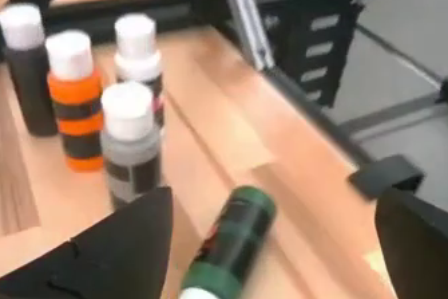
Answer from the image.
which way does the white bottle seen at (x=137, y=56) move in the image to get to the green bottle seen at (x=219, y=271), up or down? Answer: Down
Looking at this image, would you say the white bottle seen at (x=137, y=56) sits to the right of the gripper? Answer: No
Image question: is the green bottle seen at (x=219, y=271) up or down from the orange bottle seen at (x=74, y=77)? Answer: Down
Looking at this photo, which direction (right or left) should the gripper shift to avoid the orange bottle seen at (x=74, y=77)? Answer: Right
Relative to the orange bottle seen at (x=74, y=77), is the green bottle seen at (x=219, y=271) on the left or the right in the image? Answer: Right
